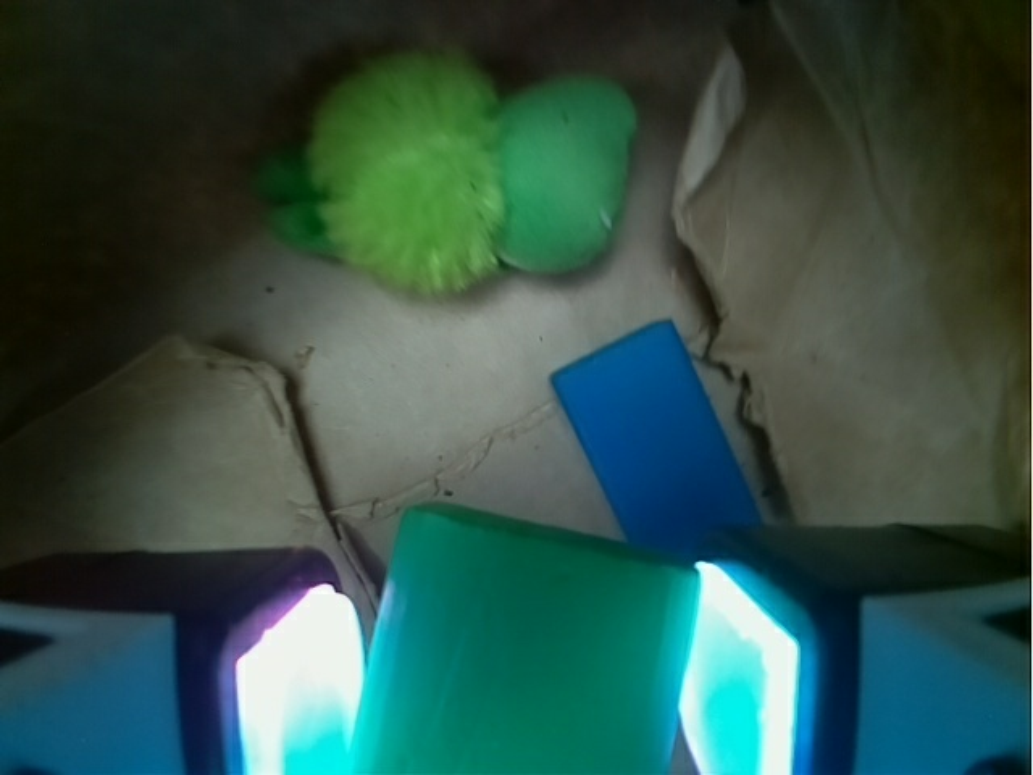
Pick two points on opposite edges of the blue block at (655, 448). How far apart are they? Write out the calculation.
Real size: about 2.9 cm
Endpoints: (598, 476), (716, 419)
Apparent size = sqrt((716 - 598)^2 + (476 - 419)^2) = 131 px
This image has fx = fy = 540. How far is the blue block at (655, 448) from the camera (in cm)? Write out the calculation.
Distance = focal length * real size / apparent size = 540 * 2.9 / 131 = 12.0 cm
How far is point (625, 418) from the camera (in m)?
0.12
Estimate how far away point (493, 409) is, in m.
0.13
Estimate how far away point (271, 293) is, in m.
0.12
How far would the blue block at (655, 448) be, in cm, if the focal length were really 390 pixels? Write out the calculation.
Distance = focal length * real size / apparent size = 390 * 2.9 / 131 = 8.6 cm
